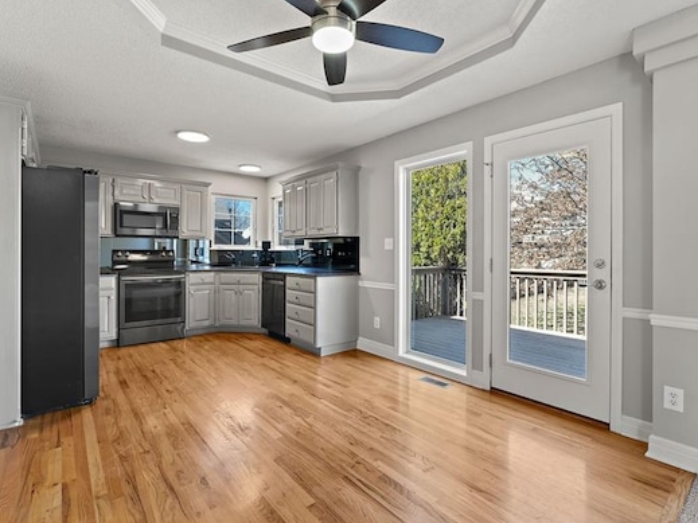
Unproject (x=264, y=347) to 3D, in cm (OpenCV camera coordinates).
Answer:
(-102, 103, 460)

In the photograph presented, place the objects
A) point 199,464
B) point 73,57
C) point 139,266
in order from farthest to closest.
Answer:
point 139,266 > point 73,57 > point 199,464

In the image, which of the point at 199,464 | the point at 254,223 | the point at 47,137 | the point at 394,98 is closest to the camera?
the point at 199,464

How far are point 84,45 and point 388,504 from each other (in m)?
3.07

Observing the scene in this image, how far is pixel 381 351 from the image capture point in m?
4.24

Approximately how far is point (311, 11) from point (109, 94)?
2.18 m

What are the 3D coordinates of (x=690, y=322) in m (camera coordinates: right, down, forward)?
(1.83, 0.32, 2.07)

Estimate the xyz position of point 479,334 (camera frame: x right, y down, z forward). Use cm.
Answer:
(111, 61, 327)

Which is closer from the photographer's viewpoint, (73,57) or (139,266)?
(73,57)

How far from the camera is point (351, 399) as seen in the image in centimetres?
298

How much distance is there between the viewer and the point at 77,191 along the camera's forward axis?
8.97 feet

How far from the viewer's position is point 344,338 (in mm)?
4459

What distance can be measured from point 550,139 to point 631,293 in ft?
3.93

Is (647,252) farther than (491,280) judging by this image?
No

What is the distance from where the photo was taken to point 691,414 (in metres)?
2.07

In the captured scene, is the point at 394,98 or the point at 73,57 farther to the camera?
the point at 394,98

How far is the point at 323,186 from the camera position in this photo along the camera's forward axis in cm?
460

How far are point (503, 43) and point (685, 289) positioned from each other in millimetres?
1769

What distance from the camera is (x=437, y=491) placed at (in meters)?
1.85

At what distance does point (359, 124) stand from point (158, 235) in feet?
10.2

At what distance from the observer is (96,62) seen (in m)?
2.51

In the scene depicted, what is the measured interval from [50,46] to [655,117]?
12.0 feet

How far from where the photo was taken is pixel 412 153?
3.86m
